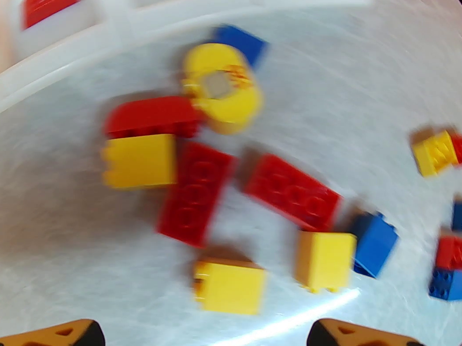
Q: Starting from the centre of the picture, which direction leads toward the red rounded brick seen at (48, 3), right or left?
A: Left
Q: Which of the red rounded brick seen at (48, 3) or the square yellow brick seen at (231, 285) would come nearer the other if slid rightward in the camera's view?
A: The red rounded brick
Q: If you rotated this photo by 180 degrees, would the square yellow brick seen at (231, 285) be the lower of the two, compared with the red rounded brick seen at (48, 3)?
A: No
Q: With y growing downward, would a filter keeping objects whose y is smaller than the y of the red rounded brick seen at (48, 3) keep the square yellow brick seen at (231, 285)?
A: No
